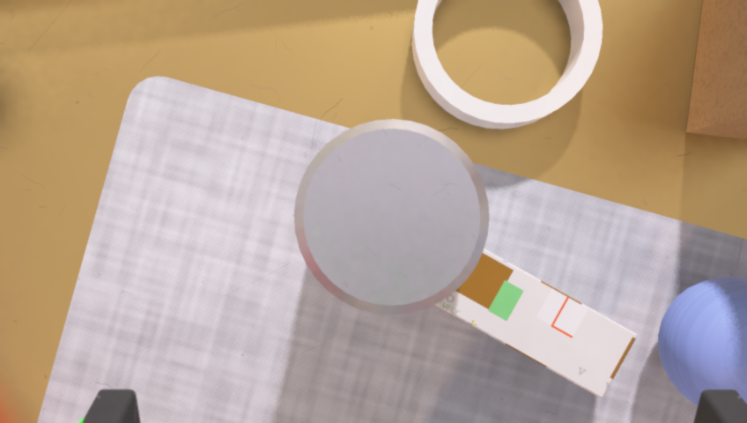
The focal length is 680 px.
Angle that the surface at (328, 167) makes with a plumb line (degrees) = 90
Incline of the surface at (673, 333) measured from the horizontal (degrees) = 78
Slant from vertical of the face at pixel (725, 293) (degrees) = 27
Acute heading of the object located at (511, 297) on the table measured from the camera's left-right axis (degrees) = 29
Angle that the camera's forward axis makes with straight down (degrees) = 1
